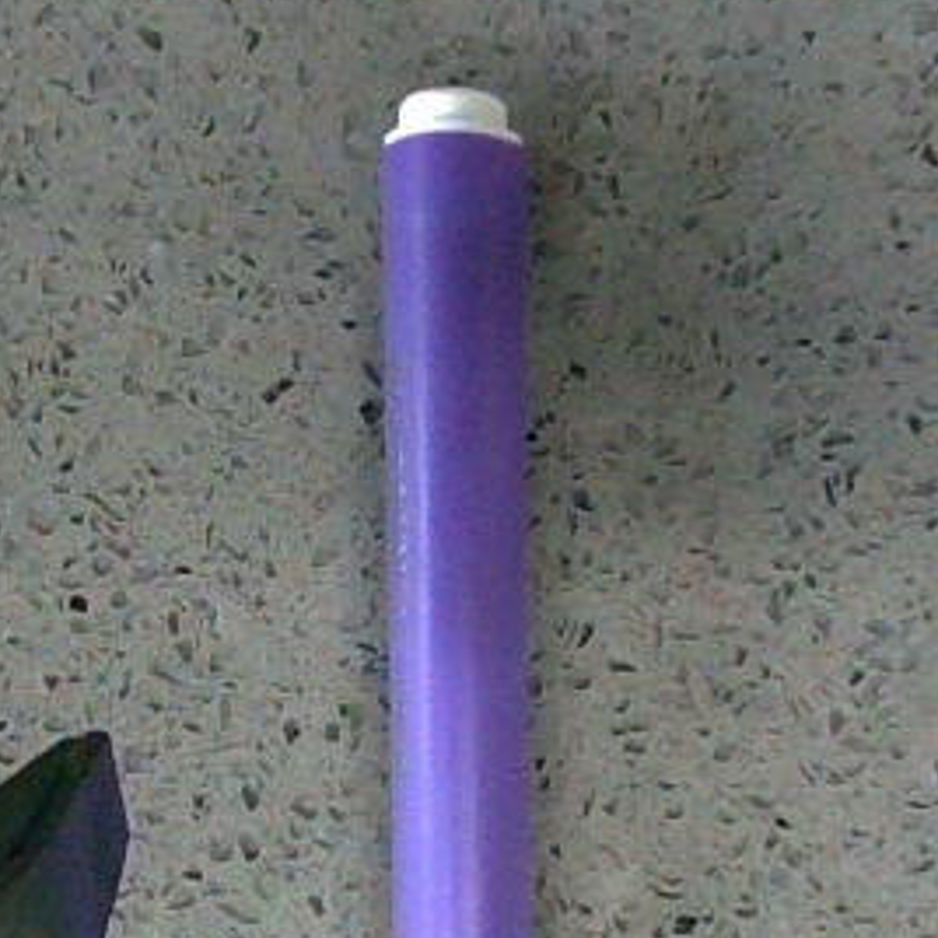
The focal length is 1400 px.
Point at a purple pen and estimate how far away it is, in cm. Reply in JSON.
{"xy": [456, 180], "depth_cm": 14.7}
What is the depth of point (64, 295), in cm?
16.0
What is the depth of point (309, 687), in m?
0.162
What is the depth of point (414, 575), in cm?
15.1
